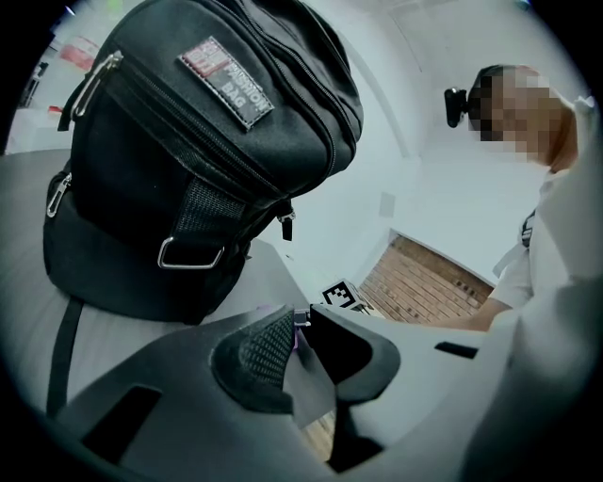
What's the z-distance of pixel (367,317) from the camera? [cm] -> It's roughly 7.4 cm from the lens.
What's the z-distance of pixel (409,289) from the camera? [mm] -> Maybe 1021 mm.
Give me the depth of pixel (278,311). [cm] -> The camera is 8.6 cm from pixel (278,311).
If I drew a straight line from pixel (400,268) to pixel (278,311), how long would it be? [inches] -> Looks like 56.2 in.
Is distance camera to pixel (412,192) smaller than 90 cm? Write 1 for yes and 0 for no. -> 0
